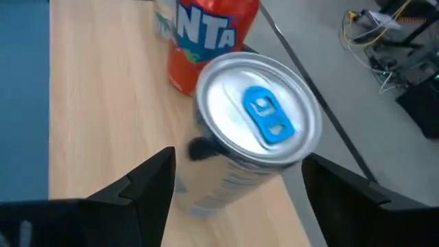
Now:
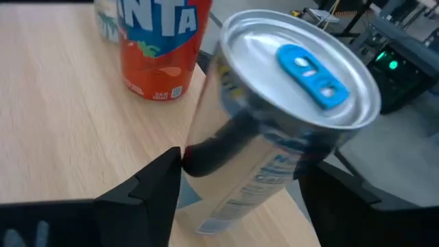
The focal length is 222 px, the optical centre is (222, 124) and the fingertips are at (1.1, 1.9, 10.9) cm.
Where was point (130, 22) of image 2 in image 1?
[181, 33]
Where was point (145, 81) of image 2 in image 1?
[184, 79]
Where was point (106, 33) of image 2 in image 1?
[159, 30]
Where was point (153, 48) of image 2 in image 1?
[196, 56]
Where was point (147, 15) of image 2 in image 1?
[195, 31]
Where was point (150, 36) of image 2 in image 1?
[195, 47]
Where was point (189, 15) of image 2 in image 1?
[229, 34]
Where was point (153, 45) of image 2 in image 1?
[196, 54]
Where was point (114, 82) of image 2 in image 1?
[159, 75]
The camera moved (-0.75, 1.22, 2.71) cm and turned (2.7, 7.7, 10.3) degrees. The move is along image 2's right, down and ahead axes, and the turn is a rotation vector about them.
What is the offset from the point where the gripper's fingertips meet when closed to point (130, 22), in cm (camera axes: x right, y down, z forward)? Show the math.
In image 1: (181, 33)
Lens distortion: small
Without the rotation = (181, 33) rotated by (-2.7, -7.7, -10.3) degrees = (135, 53)
Shift in y = 53 - 22 = 31 px
Pixels from centre = 53 - 124 = -71 px
Depth = (focal length * move down - pixels from centre * move ahead) / shift = (222 * 1.22 - (-71) * 2.71) / 31 = (270.84 - (-192.41)) / 31 = 463.25 / 31 = 14.9 cm
Right of the camera ~ -6.2 cm
Down from the camera ~ -7.0 cm
From the fingertips = (right, down, depth) - fingertips = (-6.2, -7.0, 14.9) - (1.1, 1.9, 10.9) = (-7.3, -8.9, 4.0) cm
Between the fingers? no
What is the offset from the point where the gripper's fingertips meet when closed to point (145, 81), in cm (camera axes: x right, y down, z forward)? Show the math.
In image 1: (184, 79)
Lens distortion: small
Without the rotation = (184, 79) rotated by (-2.7, -7.7, -10.3) degrees = (146, 99)
Shift in y = 99 - 81 = 18 px
Pixels from centre = 99 - 124 = -25 px
Depth = (focal length * move down - pixels from centre * move ahead) / shift = (222 * 1.22 - (-25) * 2.71) / 18 = (270.84 - (-67.75)) / 18 = 338.59 / 18 = 18.8 cm
Right of the camera = (x - centre x) * depth / focal length = (145 - 222) * 18.8 / 222 = -6.5 cm
Down from the camera = (y - centre y) * depth / focal length = (81 - 124) * 18.8 / 222 = -3.6 cm
From the fingertips = (right, down, depth) - fingertips = (-6.5, -3.6, 18.8) - (1.1, 1.9, 10.9) = (-7.6, -5.5, 7.9) cm
Between the fingers? no
